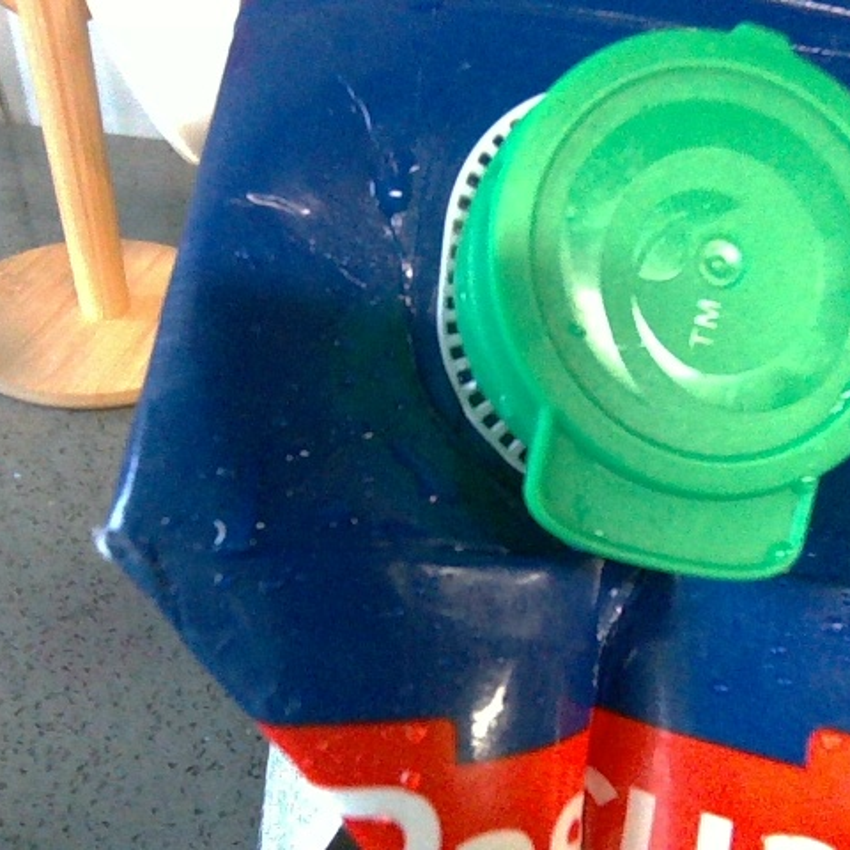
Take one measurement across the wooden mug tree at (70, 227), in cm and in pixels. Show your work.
Real span ~ 13.0 cm
Opposite edges: (42, 404), (95, 81)
Apparent span = sqrt((95 - 42)**2 + (404 - 81)**2) = 327 px
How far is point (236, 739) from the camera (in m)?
0.21
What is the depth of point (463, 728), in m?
0.06
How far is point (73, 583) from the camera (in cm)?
24.3
